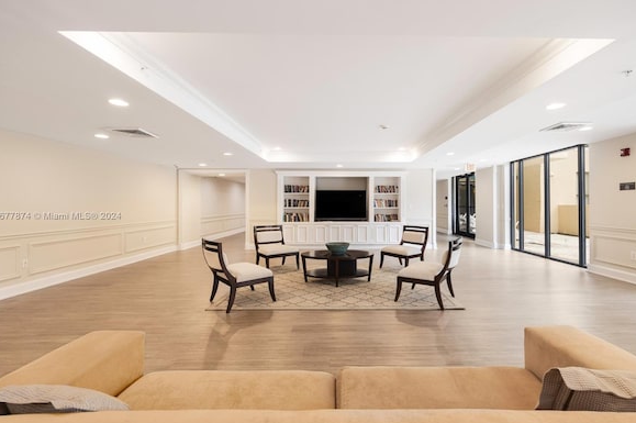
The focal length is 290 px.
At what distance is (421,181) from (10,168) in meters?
8.96

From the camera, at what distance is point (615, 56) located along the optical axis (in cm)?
223

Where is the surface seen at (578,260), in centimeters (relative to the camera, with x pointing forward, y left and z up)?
(619, -575, -109)

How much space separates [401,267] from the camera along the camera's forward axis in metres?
5.97

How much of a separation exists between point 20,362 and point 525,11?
460 centimetres

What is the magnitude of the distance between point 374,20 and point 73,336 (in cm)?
396

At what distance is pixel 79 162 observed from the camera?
18.8ft

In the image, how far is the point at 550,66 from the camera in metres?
2.63

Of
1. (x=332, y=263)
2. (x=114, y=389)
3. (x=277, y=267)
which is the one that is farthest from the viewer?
(x=277, y=267)

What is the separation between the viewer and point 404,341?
9.17 ft

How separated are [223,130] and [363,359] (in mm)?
3962

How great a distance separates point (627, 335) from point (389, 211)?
21.5ft

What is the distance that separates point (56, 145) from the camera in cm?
532

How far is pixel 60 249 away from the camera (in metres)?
5.35

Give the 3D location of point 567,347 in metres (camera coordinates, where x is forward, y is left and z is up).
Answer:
(1.31, -1.17, -0.64)

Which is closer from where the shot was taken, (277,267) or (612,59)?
(612,59)

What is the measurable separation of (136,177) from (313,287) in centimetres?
538

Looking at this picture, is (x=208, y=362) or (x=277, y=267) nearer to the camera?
(x=208, y=362)

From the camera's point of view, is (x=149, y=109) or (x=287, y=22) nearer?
(x=287, y=22)

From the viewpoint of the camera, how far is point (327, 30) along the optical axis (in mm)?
2031

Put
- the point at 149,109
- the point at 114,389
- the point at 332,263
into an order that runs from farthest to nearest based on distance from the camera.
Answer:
1. the point at 332,263
2. the point at 149,109
3. the point at 114,389

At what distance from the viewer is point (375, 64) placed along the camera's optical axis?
3044 millimetres

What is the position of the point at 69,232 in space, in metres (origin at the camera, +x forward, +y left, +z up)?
(5.53, 4.45, -0.38)
